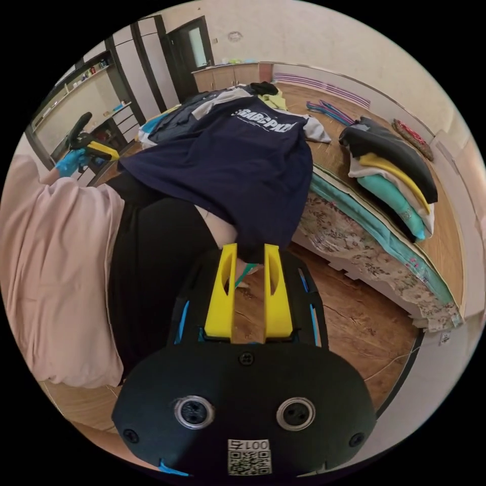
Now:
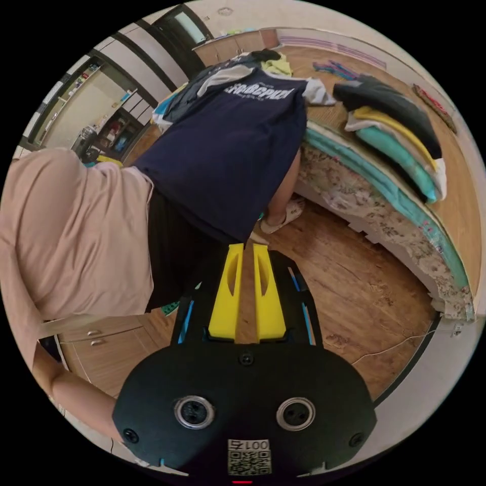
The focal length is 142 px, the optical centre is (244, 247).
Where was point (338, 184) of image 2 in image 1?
[329, 228]
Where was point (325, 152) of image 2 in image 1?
[322, 197]
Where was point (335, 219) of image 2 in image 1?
[316, 259]
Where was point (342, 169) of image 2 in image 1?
[336, 214]
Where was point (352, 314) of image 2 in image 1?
[337, 349]
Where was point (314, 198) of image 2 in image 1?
[298, 240]
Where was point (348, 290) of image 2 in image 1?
[331, 328]
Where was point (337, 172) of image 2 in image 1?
[329, 217]
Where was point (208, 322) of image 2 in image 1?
on the gripper
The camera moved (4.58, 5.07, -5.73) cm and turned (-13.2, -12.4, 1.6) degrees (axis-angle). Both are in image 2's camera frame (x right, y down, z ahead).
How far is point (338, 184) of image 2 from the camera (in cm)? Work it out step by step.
Same point in image 1: (329, 228)
Lens distortion: too large to triangulate
Depth ≈ 37.2 cm
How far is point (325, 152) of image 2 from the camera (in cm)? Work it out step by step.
Same point in image 1: (322, 197)
Lens distortion: too large to triangulate
Depth ≈ 29.8 cm
